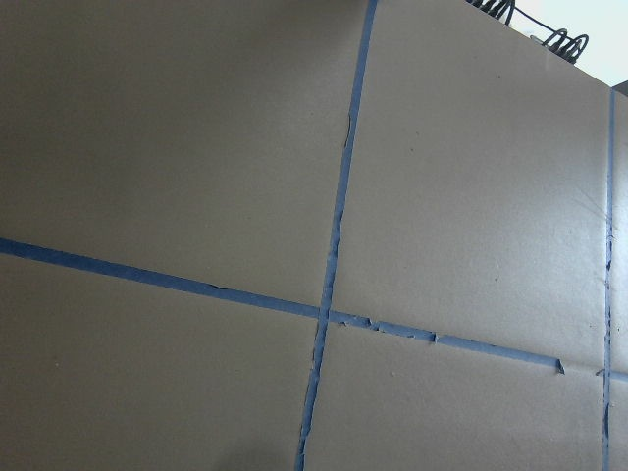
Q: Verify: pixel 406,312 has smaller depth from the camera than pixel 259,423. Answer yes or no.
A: no
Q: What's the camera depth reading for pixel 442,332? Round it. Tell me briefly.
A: The z-distance from the camera to pixel 442,332 is 46 cm.
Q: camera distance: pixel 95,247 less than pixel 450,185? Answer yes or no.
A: yes
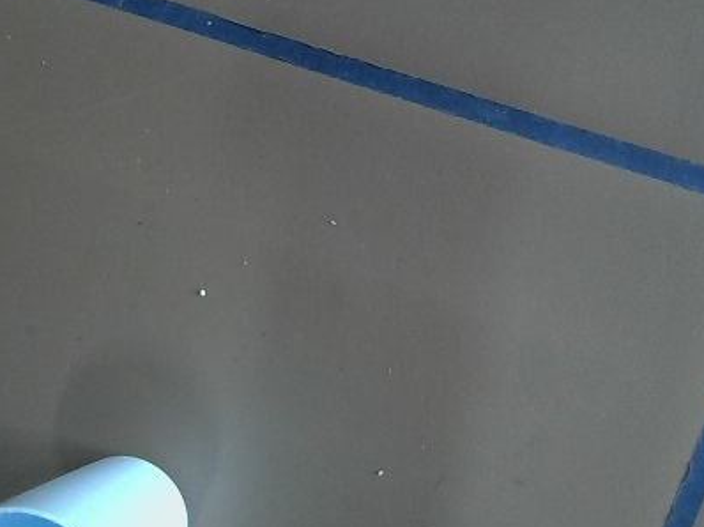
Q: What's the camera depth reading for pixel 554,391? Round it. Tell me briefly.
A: The z-distance from the camera to pixel 554,391 is 33 cm.
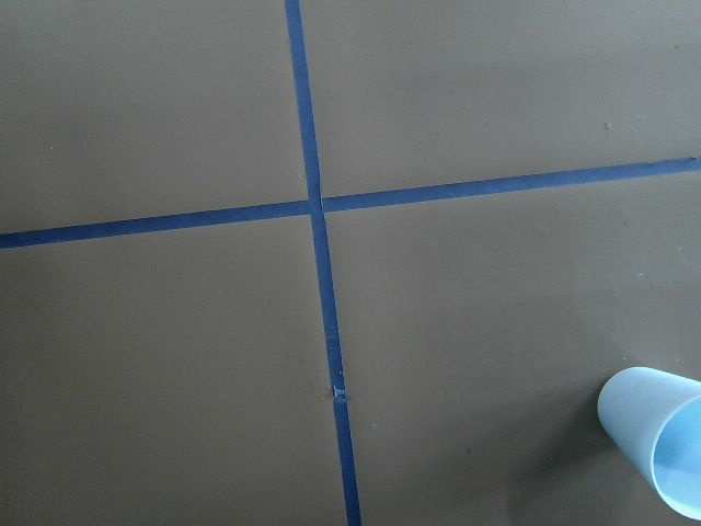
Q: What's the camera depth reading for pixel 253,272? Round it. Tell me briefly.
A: The z-distance from the camera to pixel 253,272 is 36 cm.
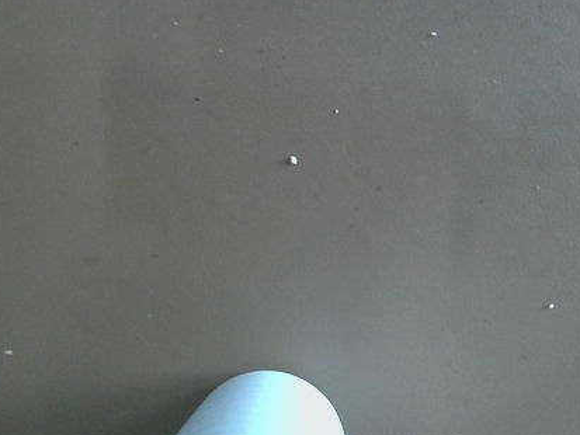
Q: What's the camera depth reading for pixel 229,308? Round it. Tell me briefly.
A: The z-distance from the camera to pixel 229,308 is 25 cm.
